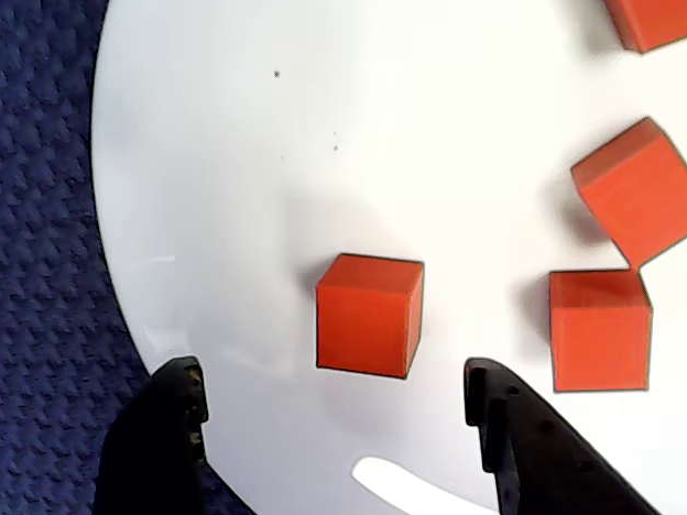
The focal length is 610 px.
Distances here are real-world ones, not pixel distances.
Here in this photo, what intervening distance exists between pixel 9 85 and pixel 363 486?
15.8 centimetres

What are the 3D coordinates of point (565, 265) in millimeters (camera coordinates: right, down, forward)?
(50, 2, 130)

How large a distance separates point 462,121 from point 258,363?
0.085m

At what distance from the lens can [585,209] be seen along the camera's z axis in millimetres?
125

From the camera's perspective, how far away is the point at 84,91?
14.6cm

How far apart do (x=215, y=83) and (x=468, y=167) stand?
0.064m

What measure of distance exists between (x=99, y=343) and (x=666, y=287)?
157 millimetres

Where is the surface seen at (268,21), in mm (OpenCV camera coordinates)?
(-18, -55, 130)

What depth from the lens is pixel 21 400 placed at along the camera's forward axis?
165 mm

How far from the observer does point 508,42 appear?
0.384 ft

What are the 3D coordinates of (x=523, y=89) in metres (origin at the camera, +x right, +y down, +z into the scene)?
(0.038, -0.036, 0.120)

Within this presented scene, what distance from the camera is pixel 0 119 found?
0.141 m

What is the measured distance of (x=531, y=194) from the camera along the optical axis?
12.7 centimetres

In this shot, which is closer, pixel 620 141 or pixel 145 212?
pixel 620 141

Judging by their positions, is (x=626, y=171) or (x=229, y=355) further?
(x=229, y=355)

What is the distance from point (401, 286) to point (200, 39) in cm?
7.7

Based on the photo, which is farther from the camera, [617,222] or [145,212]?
[145,212]

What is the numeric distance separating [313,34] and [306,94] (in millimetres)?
14

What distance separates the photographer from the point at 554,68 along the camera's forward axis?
4.57 inches

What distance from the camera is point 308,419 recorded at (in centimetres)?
16.5

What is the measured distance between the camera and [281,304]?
0.505ft
